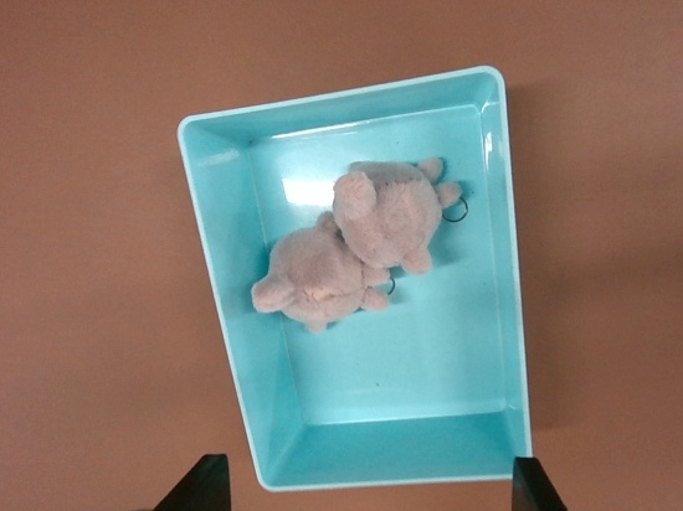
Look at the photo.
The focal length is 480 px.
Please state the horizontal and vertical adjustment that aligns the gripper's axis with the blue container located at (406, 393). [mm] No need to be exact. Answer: 15 millimeters to the right; 62 millimeters down
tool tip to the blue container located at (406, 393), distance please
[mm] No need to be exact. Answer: 341 millimeters
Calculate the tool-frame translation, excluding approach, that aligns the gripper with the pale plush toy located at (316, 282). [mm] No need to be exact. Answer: 62 millimeters to the left; 58 millimeters up
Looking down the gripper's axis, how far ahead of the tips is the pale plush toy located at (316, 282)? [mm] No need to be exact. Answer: 248 millimeters
